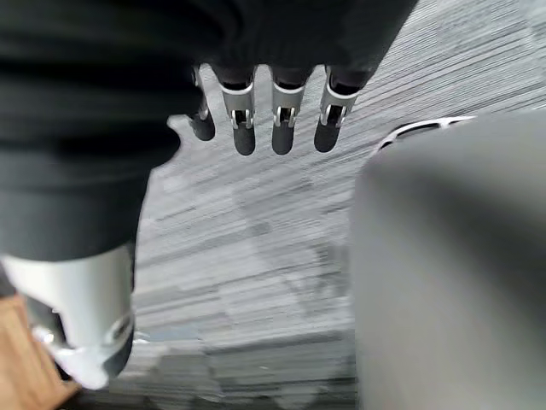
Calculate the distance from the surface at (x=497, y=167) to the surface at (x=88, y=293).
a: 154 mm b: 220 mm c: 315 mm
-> b
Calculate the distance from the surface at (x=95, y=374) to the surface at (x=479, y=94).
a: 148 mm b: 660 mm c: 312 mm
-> b
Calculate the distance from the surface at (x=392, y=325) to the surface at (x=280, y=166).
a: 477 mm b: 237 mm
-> a
